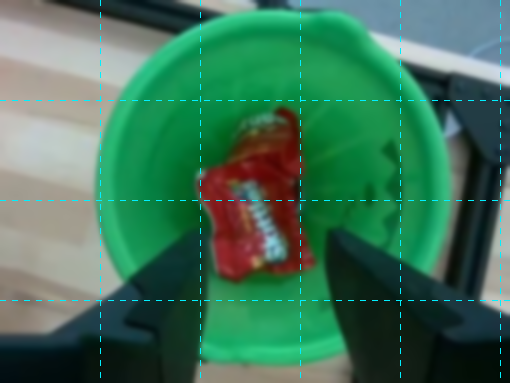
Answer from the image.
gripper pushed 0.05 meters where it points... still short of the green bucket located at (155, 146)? yep
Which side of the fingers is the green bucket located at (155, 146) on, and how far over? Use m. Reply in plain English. Approximately 0.058 meters to the left.
